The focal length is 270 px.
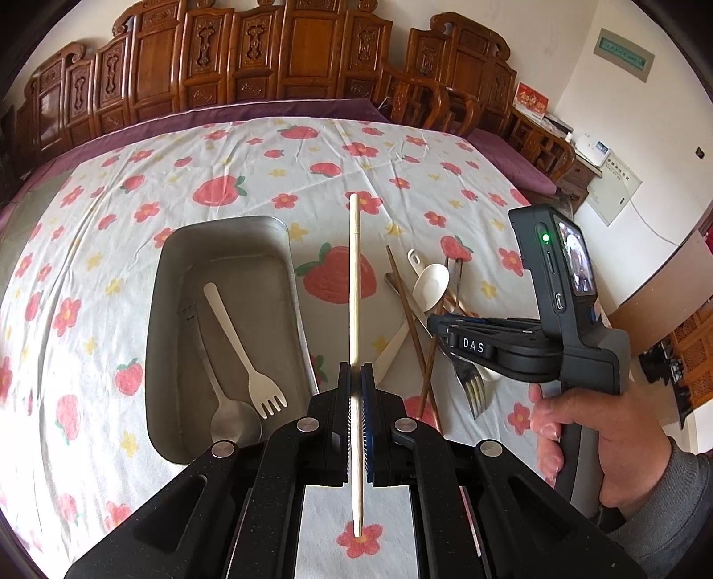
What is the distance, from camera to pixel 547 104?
1066 millimetres

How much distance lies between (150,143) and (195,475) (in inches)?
26.66

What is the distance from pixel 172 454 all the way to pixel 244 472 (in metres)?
0.124

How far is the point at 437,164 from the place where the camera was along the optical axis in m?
0.501

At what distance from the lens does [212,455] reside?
0.204ft

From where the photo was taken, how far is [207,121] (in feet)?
2.338

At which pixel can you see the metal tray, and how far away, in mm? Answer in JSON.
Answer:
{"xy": [174, 249], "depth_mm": 218}

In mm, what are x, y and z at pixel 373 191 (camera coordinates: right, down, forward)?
(26, -169, 389)

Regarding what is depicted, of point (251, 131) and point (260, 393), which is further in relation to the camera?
point (251, 131)

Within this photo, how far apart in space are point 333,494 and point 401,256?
262mm

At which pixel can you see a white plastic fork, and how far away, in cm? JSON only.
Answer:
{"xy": [243, 352], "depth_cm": 21.7}

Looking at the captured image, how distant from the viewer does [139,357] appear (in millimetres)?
195

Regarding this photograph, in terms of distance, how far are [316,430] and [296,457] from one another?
0.042 ft

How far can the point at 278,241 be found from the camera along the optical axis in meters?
0.262

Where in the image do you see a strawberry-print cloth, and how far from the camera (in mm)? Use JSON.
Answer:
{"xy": [223, 169], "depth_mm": 367}

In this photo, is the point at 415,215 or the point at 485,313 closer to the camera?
the point at 485,313

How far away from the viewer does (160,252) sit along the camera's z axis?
0.260 m

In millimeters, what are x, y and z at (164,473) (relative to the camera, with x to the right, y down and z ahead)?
(-155, 138, 149)

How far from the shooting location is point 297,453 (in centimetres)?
6.7

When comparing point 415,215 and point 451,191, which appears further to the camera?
point 451,191

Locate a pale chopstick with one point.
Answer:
(354, 285)

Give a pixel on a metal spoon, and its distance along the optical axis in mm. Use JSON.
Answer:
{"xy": [227, 409], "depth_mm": 191}
